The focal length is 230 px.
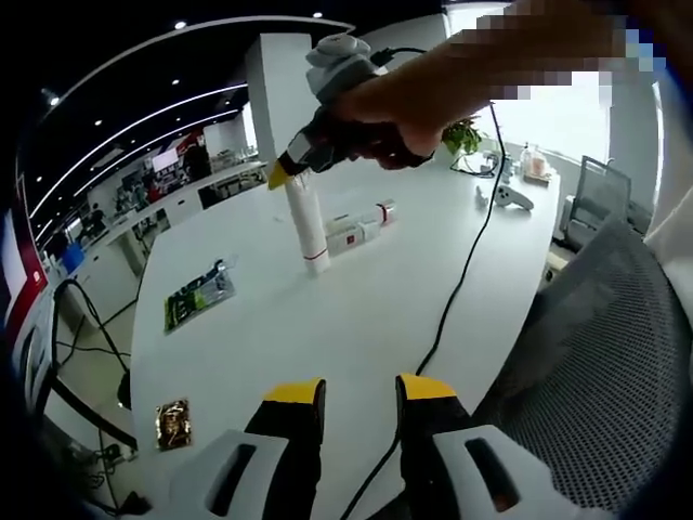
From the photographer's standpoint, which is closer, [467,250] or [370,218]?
[467,250]

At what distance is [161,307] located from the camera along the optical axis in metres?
0.335

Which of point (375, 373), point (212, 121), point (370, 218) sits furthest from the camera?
point (212, 121)

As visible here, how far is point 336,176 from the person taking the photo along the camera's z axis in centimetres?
94.6

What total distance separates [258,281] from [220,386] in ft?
0.652

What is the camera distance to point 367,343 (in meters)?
0.251

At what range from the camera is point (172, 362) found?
234 mm

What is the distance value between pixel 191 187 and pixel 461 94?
2845 millimetres

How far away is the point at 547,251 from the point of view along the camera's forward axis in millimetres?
352

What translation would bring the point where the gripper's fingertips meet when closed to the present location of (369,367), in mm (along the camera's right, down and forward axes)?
(15, 47, 101)

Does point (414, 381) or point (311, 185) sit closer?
point (414, 381)

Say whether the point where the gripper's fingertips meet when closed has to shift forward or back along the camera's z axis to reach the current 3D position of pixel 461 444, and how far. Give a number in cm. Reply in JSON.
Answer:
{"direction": "back", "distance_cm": 7.4}

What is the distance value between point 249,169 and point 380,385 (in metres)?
2.505

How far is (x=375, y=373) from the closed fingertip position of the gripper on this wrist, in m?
0.110

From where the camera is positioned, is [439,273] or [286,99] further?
[286,99]

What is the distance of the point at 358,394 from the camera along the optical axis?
0.202 metres

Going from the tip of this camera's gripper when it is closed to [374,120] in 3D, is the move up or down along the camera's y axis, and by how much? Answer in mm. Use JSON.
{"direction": "up", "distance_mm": 176}

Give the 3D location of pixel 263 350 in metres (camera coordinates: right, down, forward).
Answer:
(-0.115, 0.093, 0.253)

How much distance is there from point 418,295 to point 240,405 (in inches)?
10.32

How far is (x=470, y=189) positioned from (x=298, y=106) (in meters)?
2.572

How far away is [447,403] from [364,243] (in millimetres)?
374

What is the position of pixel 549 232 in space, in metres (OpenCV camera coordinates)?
(0.478, -0.105, 0.413)

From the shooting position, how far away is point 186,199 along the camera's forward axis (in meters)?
1.679

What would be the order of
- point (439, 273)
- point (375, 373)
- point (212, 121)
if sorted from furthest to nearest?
point (212, 121), point (439, 273), point (375, 373)

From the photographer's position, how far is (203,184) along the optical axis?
1.892 metres

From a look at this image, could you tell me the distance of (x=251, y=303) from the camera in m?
0.324

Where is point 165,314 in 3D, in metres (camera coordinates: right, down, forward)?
(-0.367, 0.077, 0.317)
